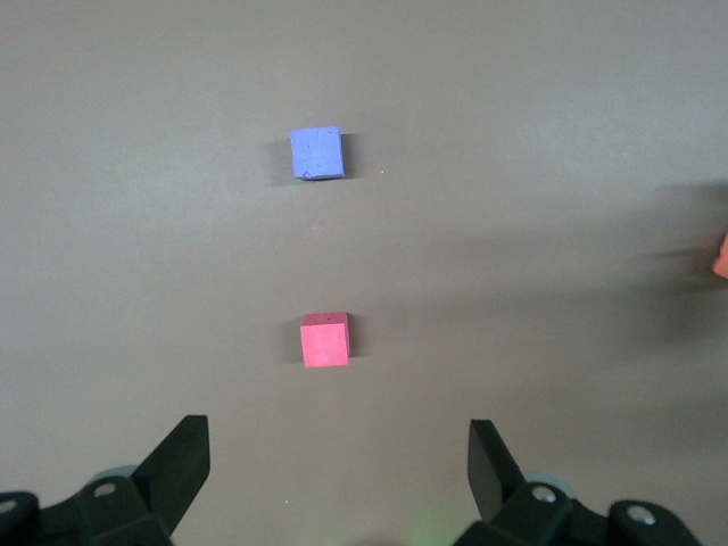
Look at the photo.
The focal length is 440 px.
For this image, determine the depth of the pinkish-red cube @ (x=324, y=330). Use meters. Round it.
0.59 m.
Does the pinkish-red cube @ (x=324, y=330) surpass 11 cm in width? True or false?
False.
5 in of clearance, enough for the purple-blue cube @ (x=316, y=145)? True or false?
True.
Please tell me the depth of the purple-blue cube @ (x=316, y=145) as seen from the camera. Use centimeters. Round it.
55 cm.
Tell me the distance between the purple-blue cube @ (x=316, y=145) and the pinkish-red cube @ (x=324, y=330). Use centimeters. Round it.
24 cm.
